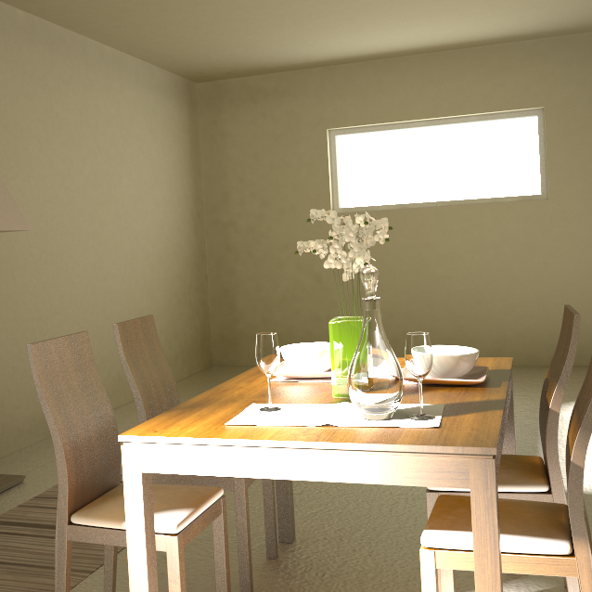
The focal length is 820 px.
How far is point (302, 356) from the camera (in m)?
3.014
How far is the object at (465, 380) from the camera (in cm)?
281.2
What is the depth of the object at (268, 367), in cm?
249.0
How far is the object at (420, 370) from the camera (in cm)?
226.2
